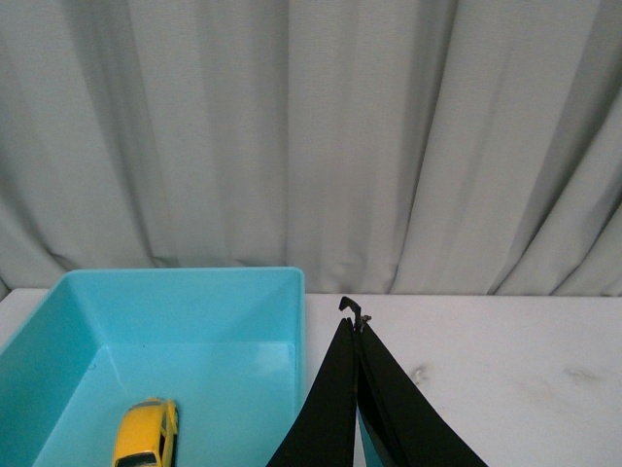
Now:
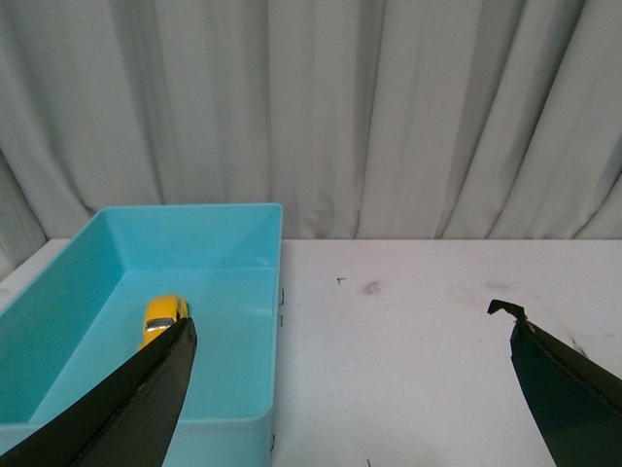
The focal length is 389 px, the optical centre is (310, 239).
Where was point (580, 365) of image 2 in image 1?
on the gripper
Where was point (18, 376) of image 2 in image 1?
out of view
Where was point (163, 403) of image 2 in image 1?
on the gripper
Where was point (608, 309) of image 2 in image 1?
out of view
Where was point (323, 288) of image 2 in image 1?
hidden
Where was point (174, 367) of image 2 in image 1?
on the gripper
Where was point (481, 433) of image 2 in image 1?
out of view
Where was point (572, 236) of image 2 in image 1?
out of view
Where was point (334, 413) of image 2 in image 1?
out of view
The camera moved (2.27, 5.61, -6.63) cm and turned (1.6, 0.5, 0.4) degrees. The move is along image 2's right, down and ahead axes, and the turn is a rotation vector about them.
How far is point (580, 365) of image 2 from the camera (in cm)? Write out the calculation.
Match in image 1: it moves with the camera, so can't triangulate
Estimated depth ≈ 8.0 cm
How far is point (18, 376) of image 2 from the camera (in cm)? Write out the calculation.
Match in image 1: out of view, so can't triangulate
Estimated depth ≈ 34.0 cm
